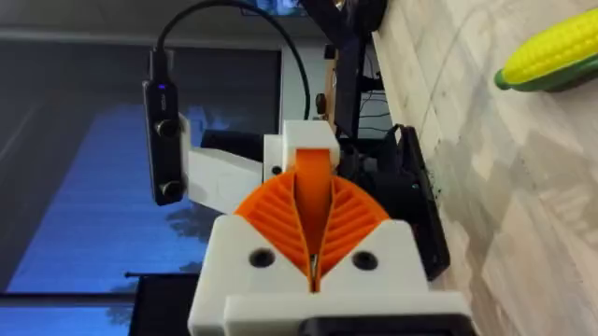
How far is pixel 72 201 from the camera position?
230.8cm

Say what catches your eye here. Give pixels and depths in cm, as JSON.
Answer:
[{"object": "yellow vegetable", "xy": [550, 56], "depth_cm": 19.8}]

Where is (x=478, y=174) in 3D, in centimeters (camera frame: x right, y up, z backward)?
(16.5, -1.1, -31.9)

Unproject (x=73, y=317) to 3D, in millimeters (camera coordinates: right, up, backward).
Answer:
(-1369, -928, -2036)

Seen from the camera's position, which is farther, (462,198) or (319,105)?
(319,105)

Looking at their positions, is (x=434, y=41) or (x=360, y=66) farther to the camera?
(x=360, y=66)

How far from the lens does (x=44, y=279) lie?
2106 millimetres

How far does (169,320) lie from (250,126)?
4.774ft

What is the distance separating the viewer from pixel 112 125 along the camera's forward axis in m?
2.563

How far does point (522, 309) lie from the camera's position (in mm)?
255

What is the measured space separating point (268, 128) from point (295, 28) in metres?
1.008

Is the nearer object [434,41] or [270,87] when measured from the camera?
[434,41]

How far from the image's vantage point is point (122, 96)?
267.9cm

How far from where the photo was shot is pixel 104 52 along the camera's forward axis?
9.329 ft

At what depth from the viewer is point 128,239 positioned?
2.219m

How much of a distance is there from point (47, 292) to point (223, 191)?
242.1 cm

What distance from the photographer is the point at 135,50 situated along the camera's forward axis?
2877 millimetres

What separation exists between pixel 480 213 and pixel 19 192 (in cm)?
290.9
